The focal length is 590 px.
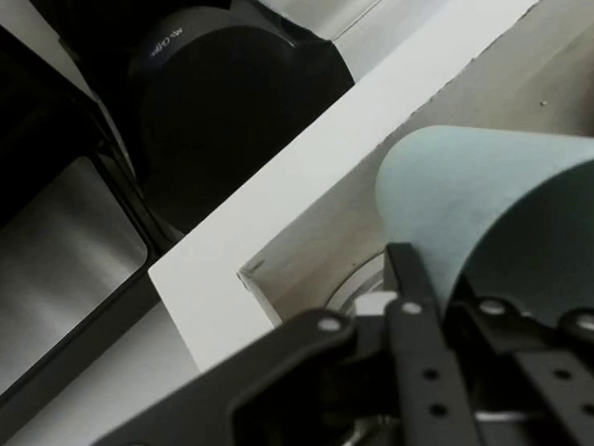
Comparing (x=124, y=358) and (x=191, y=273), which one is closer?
(x=191, y=273)

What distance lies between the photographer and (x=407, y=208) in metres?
0.191

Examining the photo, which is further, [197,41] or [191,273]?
[197,41]

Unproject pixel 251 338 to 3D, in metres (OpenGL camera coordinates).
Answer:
(-0.020, -0.050, -0.257)

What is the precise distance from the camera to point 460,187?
0.163m

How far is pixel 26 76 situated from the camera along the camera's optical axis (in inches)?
26.12

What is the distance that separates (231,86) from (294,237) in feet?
0.708

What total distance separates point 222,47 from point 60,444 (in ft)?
1.512

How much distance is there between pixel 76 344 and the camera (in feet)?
1.961

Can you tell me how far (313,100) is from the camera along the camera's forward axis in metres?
0.497

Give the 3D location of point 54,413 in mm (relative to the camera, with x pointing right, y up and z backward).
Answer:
(-263, -207, -652)

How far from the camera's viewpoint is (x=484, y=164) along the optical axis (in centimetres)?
16.3

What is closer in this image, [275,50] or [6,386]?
[275,50]

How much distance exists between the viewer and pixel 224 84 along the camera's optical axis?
0.454 metres

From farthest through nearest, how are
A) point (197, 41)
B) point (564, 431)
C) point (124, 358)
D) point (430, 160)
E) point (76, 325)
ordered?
point (124, 358)
point (76, 325)
point (197, 41)
point (430, 160)
point (564, 431)

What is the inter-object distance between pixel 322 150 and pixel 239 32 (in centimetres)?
20.1

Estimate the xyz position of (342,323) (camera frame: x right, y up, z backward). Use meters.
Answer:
(0.009, -0.020, -0.120)

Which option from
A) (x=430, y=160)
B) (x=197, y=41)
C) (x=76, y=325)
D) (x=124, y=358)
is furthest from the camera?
(x=124, y=358)

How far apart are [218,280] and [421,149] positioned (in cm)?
11.4

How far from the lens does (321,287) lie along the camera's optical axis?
32.2 cm

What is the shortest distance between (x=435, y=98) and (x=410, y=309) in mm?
166

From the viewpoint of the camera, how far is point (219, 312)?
26.9 cm
